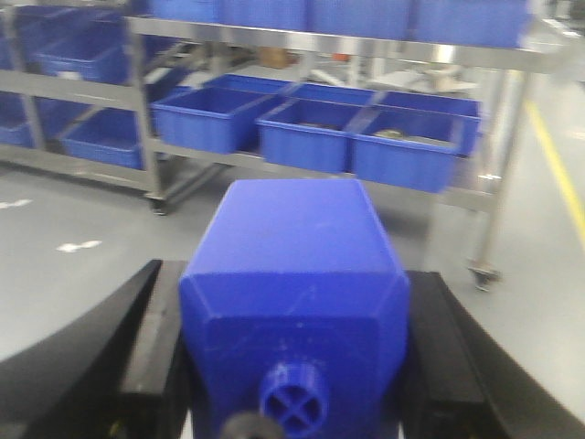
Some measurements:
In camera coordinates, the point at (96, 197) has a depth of 7.8 ft.
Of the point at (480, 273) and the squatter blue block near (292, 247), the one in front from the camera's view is the squatter blue block near (292, 247).
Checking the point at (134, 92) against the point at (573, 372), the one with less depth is the point at (573, 372).
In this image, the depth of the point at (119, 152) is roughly 7.1 ft.
